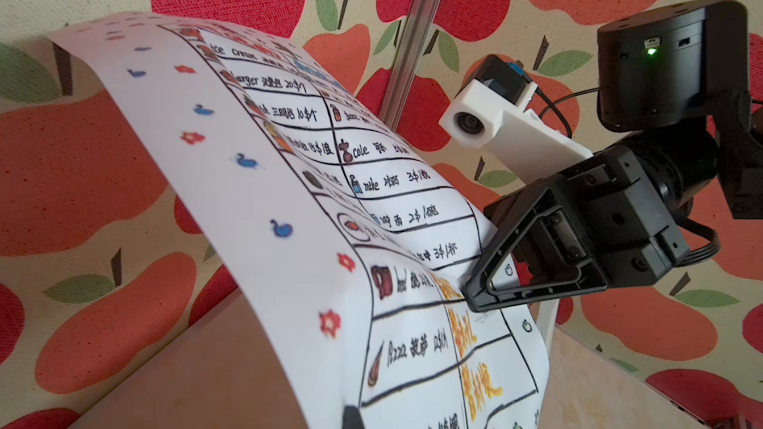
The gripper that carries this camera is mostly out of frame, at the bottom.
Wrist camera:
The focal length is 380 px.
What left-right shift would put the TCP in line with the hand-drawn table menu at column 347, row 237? 0.1 in to the right.
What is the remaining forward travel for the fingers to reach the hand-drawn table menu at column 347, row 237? 1.6 in.
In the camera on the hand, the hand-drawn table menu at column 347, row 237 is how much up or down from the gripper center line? 1.1 in up.
